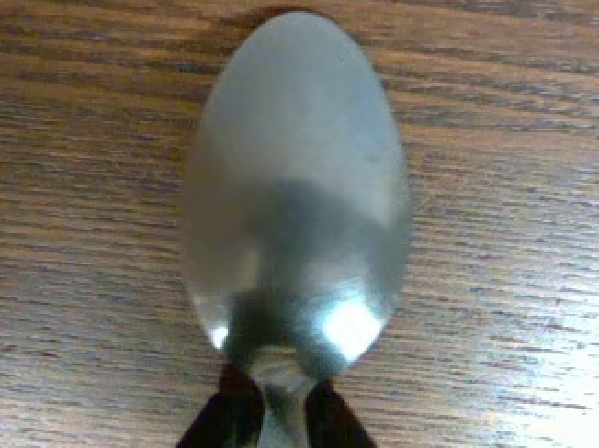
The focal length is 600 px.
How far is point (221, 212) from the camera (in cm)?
8.0
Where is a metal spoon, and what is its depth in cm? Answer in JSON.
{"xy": [298, 190], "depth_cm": 7.8}
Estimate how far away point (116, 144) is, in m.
0.08
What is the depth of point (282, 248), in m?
0.08
